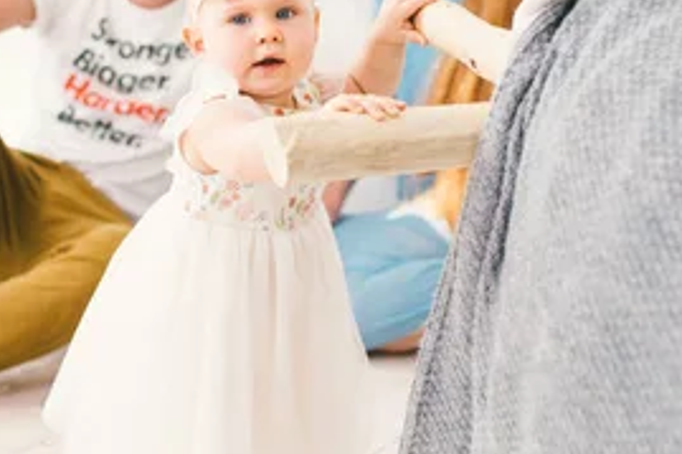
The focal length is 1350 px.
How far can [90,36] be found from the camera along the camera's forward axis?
211 cm

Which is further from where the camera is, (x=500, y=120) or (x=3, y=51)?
(x=3, y=51)

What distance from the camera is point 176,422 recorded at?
1.28m

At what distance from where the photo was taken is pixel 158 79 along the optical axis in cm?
212

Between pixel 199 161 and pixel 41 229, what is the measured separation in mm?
939

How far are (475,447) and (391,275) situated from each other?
1278 millimetres

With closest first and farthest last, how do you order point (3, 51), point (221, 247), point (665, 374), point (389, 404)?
point (665, 374), point (221, 247), point (389, 404), point (3, 51)

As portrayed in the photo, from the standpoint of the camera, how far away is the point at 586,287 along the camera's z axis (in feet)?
2.53

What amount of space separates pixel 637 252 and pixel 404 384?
4.43ft

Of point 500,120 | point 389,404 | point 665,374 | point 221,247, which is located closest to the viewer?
point 665,374

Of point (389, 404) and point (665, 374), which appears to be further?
point (389, 404)

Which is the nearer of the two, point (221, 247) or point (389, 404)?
point (221, 247)

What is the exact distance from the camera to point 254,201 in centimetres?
130

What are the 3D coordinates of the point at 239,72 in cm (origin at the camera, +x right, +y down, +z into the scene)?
(-9, -14, 125)

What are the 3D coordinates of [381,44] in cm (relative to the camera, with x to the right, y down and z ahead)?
(4, -17, 128)

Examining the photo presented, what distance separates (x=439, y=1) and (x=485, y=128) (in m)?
0.26

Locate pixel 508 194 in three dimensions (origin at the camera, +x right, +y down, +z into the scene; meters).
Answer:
(0.11, -0.02, 0.88)

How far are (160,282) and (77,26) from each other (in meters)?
0.92

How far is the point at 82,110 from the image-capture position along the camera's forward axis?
2132 mm

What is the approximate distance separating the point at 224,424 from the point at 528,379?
0.51 meters

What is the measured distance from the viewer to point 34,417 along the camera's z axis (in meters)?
1.86

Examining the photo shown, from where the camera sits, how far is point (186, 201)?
131 cm

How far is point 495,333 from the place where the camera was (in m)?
0.87
